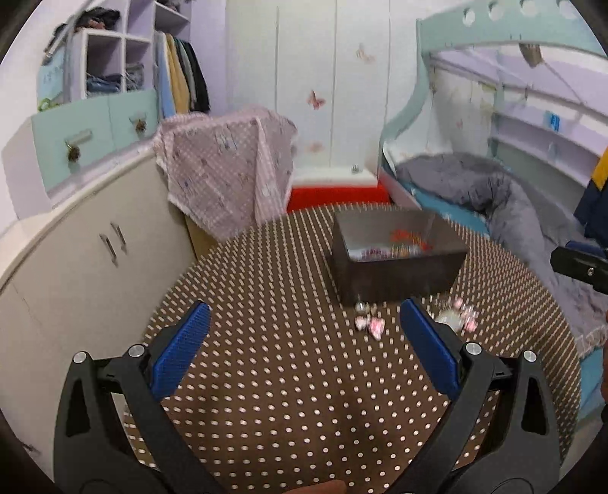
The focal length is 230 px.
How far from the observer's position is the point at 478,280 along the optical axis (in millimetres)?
254

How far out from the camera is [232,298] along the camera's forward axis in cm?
24.9

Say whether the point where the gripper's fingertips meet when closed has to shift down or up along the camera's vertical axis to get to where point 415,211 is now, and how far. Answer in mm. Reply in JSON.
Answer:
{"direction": "up", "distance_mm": 66}

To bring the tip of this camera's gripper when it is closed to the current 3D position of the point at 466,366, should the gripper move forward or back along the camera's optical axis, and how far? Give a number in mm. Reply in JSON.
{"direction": "back", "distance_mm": 75}

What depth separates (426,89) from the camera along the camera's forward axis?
1333mm

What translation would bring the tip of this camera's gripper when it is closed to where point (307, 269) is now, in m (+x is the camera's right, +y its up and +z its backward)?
(0.004, -0.008, -0.159)

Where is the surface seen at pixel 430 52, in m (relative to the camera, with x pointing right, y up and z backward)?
(0.863, 1.261, -1.073)

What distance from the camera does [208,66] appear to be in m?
1.142

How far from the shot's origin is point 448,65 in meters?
1.188

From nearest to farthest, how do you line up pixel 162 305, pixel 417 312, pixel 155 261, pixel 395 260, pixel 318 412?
pixel 417 312
pixel 318 412
pixel 395 260
pixel 162 305
pixel 155 261

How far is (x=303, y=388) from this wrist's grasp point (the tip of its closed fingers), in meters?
0.096

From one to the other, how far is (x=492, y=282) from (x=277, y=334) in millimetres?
295

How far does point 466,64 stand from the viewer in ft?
3.740

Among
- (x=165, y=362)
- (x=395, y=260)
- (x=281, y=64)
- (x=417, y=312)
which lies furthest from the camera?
(x=281, y=64)

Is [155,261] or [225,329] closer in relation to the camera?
[225,329]

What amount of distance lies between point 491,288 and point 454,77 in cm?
191.4

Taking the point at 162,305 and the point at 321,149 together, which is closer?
the point at 162,305

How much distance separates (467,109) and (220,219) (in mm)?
2031

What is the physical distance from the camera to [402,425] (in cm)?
12.6

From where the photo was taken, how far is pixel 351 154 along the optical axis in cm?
164.7

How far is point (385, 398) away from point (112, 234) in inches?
31.60

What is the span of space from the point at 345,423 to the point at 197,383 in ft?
0.415

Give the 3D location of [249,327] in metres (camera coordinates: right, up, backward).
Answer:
(-0.055, -0.092, -0.215)

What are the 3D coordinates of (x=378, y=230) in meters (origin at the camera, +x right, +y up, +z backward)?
(0.094, 0.007, -0.294)

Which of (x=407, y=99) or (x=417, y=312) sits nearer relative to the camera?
(x=417, y=312)

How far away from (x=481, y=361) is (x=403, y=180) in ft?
4.766

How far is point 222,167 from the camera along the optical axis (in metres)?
0.921
